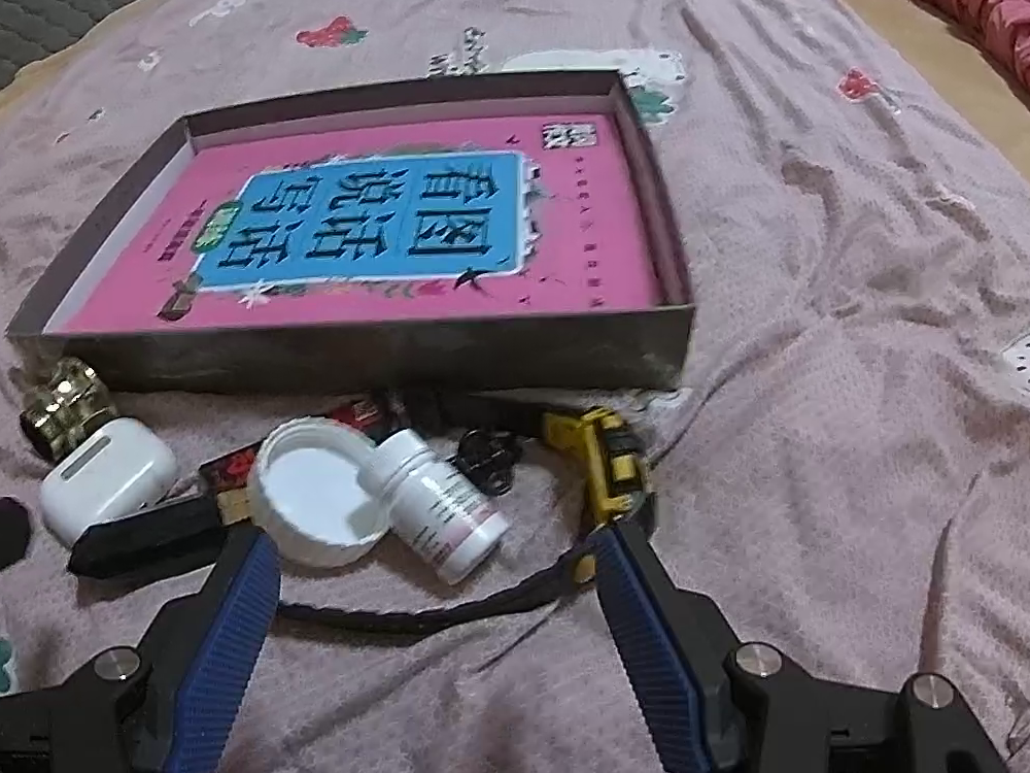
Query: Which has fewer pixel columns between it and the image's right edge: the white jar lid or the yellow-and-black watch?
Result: the yellow-and-black watch
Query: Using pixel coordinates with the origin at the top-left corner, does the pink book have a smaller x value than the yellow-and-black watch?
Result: yes
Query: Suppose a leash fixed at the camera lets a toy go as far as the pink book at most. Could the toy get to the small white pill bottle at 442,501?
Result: yes
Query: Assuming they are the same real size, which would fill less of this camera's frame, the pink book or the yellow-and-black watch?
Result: the pink book
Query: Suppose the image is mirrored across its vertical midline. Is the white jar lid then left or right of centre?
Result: right
